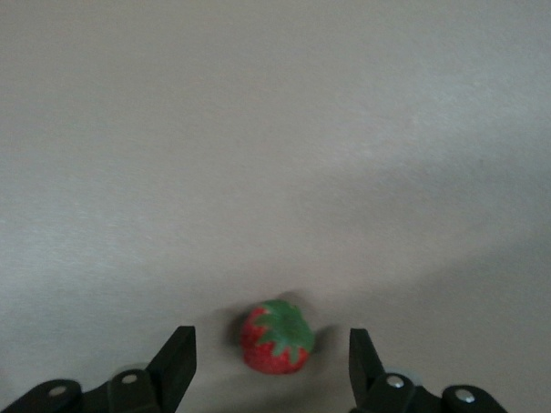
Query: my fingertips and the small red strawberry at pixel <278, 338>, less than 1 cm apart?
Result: no
